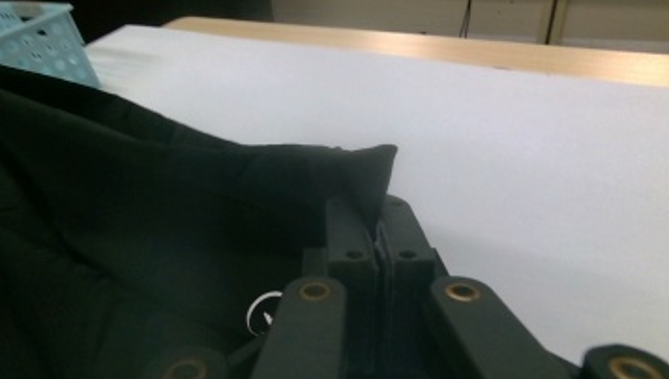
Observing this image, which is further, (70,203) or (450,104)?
(450,104)

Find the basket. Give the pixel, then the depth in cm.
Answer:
(19, 34), 37.5 cm

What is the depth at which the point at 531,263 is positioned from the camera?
20.1 centimetres

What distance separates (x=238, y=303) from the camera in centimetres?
17.1

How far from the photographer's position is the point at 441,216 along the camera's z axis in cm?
23.4

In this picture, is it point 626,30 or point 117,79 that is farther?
point 626,30

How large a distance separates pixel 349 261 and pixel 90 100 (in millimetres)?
198

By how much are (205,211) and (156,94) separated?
0.955ft

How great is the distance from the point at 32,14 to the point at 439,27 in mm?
1290

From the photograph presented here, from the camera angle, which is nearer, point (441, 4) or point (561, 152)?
point (561, 152)

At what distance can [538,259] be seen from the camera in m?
0.202

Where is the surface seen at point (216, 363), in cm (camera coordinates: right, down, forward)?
(-1.6, 2.4, 5.4)

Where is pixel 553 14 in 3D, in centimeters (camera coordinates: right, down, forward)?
(67.3, -53.8, 127.0)

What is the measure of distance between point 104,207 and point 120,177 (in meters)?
0.017

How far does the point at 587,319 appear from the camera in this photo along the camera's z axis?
0.175 metres

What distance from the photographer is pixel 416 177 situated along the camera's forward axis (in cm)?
26.2

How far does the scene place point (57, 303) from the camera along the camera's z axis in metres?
0.174

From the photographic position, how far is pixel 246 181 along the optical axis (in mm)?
170
